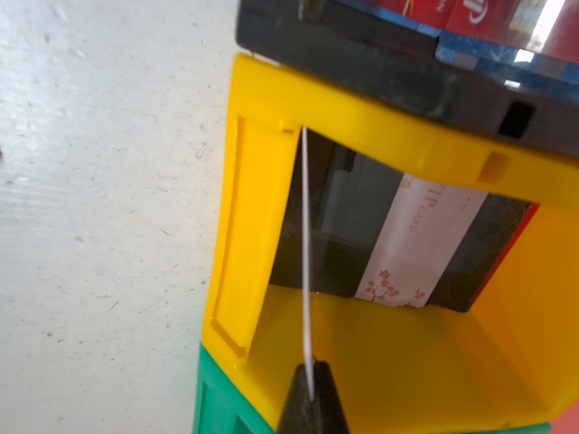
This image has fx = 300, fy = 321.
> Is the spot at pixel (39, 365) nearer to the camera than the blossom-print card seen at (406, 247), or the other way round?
The blossom-print card seen at (406, 247)
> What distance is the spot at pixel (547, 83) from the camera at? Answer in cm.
About 10.4 centimetres
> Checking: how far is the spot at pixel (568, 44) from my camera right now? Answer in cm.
About 9.7 centimetres
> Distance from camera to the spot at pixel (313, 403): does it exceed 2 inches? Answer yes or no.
Yes
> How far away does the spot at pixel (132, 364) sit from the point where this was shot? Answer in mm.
About 198 millimetres
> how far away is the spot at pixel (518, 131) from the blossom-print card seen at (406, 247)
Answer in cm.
About 10.4 centimetres
